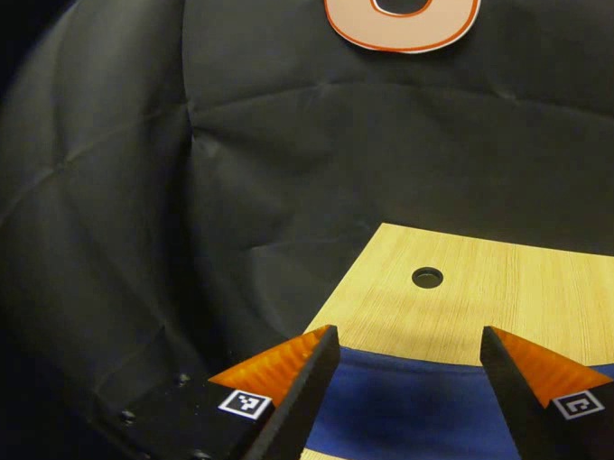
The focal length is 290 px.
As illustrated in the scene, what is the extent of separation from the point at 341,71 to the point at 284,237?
446mm

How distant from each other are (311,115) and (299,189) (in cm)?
18.3

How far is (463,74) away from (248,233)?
586mm

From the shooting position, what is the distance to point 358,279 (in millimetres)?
507

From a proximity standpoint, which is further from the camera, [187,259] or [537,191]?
[187,259]

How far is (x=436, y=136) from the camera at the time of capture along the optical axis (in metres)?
0.380

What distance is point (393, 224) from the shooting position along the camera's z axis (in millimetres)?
549

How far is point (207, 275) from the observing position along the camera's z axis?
0.683 metres

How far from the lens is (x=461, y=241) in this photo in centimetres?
49.5

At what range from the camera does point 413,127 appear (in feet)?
1.276

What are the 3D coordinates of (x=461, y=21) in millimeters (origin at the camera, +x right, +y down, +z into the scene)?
(164, -304, 235)

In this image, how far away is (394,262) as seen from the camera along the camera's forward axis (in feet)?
1.683

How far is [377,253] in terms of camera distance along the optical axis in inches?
21.13

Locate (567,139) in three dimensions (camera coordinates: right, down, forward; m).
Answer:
(0.356, -0.149, 0.265)

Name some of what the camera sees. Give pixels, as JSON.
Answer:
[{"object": "jeans", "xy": [411, 414]}]

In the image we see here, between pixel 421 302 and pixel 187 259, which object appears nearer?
pixel 421 302

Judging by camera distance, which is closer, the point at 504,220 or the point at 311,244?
the point at 504,220

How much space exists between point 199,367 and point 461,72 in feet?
2.795
